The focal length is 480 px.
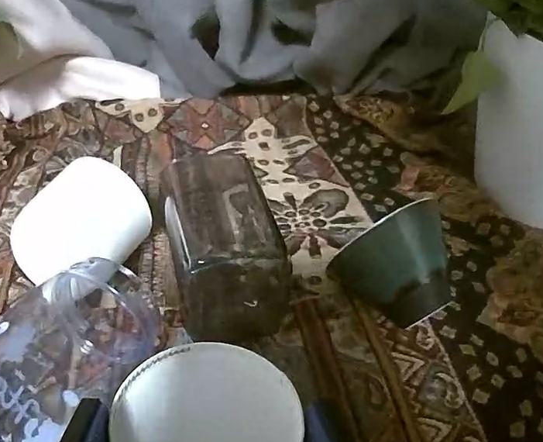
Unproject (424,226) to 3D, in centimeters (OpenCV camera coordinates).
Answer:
(8.3, 0.1, 24.8)

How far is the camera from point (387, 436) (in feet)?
0.683

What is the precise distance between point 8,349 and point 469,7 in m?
0.485

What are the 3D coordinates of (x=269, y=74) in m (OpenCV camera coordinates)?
(0.000, -0.139, 0.438)

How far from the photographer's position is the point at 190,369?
120 millimetres

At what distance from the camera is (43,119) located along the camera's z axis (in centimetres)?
44.8

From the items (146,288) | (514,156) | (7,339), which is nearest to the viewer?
(7,339)

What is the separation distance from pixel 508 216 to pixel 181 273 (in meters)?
0.266

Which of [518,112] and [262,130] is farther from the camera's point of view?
[262,130]

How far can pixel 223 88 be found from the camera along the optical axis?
44.6 cm

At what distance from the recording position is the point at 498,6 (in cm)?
28.1

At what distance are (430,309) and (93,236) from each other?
0.188 meters

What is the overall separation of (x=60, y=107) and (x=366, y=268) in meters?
0.363

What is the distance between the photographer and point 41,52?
39.6cm

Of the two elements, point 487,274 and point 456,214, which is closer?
point 487,274

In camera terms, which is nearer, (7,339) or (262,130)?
(7,339)

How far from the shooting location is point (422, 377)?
0.781ft

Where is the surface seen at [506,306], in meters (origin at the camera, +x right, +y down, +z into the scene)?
(0.156, 0.050, 0.284)

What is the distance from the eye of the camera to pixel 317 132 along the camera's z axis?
0.456 metres

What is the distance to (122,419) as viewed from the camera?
4.22 inches

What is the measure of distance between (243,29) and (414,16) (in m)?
0.161

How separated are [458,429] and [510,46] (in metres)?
0.250

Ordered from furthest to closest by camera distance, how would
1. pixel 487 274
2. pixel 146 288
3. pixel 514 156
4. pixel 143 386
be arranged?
pixel 514 156
pixel 487 274
pixel 146 288
pixel 143 386
